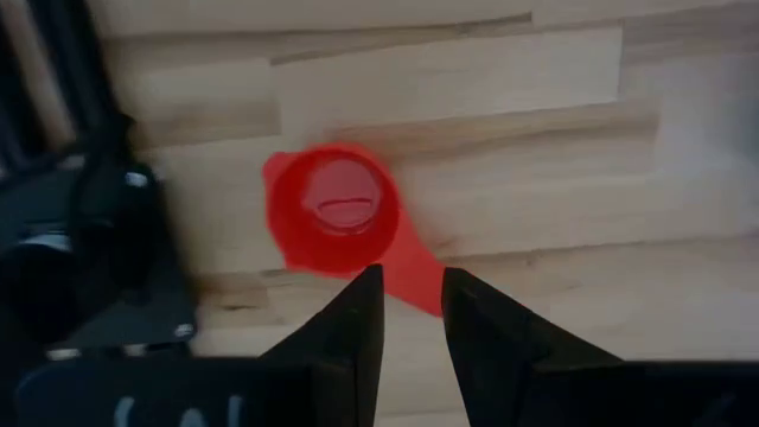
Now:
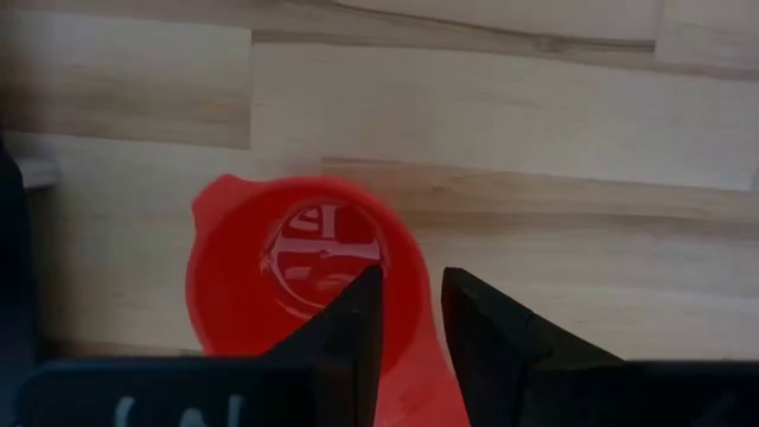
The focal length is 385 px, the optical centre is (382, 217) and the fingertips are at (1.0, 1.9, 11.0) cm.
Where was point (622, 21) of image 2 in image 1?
[506, 4]
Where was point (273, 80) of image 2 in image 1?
[288, 87]
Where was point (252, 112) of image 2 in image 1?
[280, 110]
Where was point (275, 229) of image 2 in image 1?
[309, 182]
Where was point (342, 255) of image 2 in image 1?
[351, 190]
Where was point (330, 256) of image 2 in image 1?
[344, 194]
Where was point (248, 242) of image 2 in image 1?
[295, 191]
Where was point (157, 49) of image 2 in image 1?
[213, 81]
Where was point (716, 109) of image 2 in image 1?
[581, 51]
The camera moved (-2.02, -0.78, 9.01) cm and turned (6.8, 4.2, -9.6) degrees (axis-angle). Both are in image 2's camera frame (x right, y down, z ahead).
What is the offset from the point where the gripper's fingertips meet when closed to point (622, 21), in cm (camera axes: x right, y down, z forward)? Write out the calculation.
In image 1: (506, 4)
Lens distortion: small
Without the rotation = (506, 4) rotated by (-6.8, -4.2, 9.6) degrees = (497, 83)
Shift in x = 497 - 622 = -125 px
Pixels from centre = 497 - 382 = 115 px
Depth = (focal length * move right - pixels from centre * move ahead) / shift = (385 * (-2.02) - 115 * 9.01) / (-125) = (-777.7 - 1036.15) / (-125) = -1813.85 / (-125) = 14.5 cm
Right of the camera = (x - centre x) * depth / focal length = (622 - 382) * 14.5 / 385 = 9.0 cm
Down from the camera = (y - centre y) * depth / focal length = (21 - 217) * 14.5 / 385 = -7.4 cm
Offset = (right, down, depth) - fingertips = (9.0, -7.4, 14.5) - (1.0, 1.9, 11.0) = (8.0, -9.3, 3.5) cm
Is that point where the fingertips would close? no
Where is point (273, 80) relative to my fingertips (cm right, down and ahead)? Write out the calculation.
In image 1: (288, 87)
Lens distortion: small
Without the rotation = (288, 87) rotated by (-6.8, -4.2, 9.6) degrees = (281, 118)
Shift in y = 118 - 80 = 38 px
Pixels from centre = 118 - 217 = -99 px
Depth = (focal length * move down - pixels from centre * move ahead) / shift = (385 * (-0.78) - (-99) * 9.01) / 38 = (-300.3 - (-891.99)) / 38 = 591.69 / 38 = 15.6 cm
Right of the camera = (x - centre x) * depth / focal length = (273 - 382) * 15.6 / 385 = -4.4 cm
Down from the camera = (y - centre y) * depth / focal length = (80 - 217) * 15.6 / 385 = -5.6 cm
Offset = (right, down, depth) - fingertips = (-4.4, -5.6, 15.6) - (1.0, 1.9, 11.0) = (-5.4, -7.5, 4.6) cm
Is that point where the fingertips would close? no
